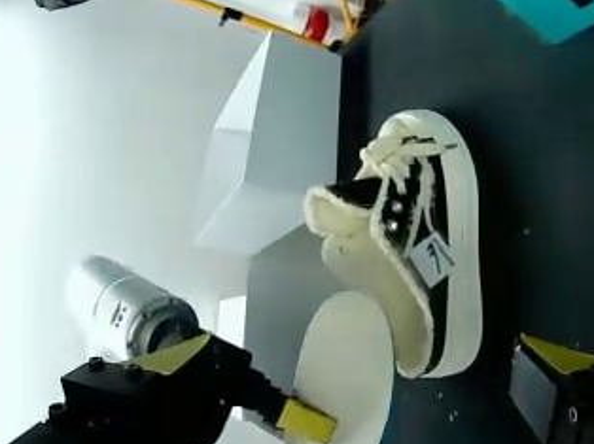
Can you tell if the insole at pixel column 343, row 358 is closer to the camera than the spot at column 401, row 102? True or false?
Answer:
true
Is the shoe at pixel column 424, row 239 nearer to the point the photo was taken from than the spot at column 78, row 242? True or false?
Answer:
true
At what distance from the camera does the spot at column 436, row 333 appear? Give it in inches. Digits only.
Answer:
11.1
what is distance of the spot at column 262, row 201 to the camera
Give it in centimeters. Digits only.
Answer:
59.0
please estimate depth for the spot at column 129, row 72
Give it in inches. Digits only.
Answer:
71.8
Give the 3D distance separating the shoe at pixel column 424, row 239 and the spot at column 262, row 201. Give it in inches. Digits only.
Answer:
12.9
